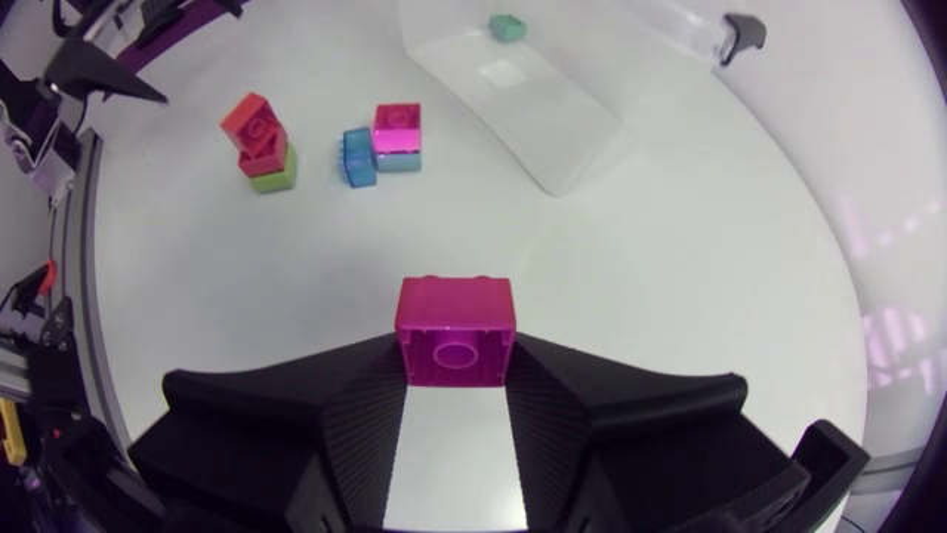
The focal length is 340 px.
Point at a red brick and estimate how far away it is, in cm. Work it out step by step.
Position in the image: (455, 329)
Edges: (395, 331), (515, 331)
Span in the image = 515 - 395 = 120 px
Physical span ≈ 3.3 cm
Depth = focal length · physical span / span in the image = 340 · 3.3 / 120 = 9.3 cm
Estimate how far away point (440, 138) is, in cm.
26.5
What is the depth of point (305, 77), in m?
0.289
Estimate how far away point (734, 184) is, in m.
0.287
